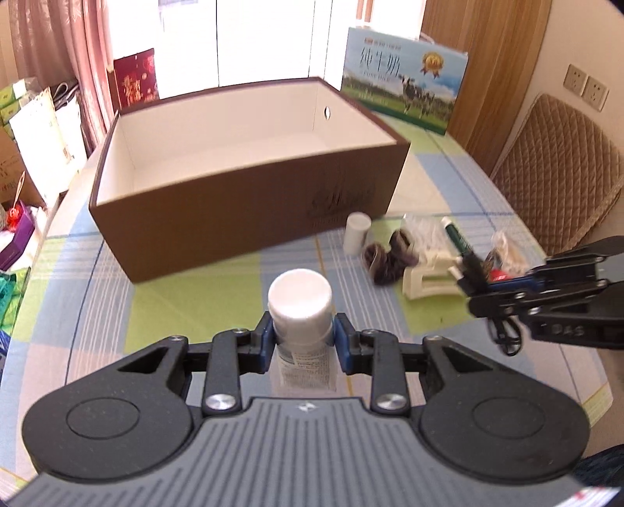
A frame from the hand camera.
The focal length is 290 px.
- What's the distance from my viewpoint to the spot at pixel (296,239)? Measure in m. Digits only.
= 0.360
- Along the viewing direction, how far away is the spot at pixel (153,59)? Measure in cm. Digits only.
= 47.8
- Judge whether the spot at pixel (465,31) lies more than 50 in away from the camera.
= no
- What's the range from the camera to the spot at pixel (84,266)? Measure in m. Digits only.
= 0.299
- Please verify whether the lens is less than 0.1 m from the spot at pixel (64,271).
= no
